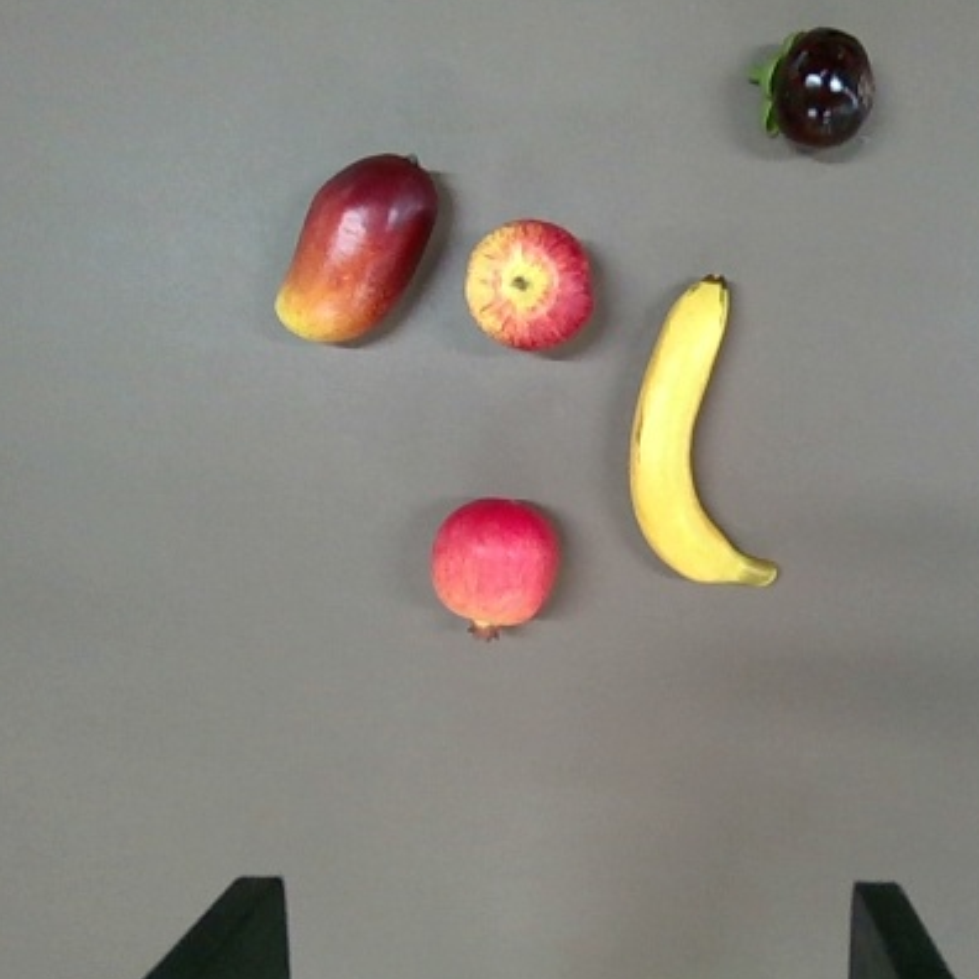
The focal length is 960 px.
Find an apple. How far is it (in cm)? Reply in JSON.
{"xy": [527, 285], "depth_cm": 53.3}
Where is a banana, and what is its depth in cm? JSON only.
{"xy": [681, 436], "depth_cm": 57.3}
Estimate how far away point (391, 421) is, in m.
0.61
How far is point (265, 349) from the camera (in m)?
0.61
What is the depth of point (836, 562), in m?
0.62
